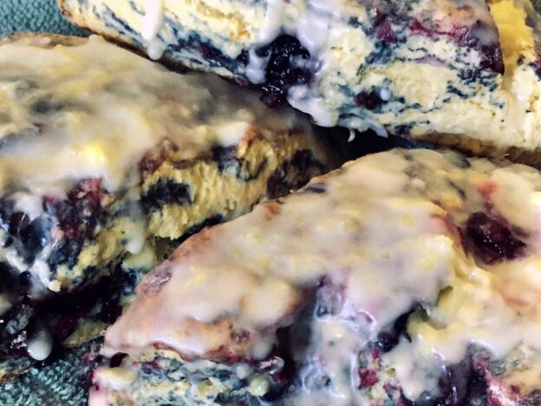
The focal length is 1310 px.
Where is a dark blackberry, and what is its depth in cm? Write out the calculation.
Pixel: (282, 68)
Edge pixels: (273, 105), (290, 35)
Span in pixels = √((290 - 273)² + (105 - 35)²) = 72 px
Real span ≈ 1.5 cm
Depth = focal length × real span / span in pixels = 1310 × 1.5 / 72 = 27.3 cm
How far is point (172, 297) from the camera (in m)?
0.25
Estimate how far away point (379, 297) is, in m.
0.25
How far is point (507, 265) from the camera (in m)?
0.26
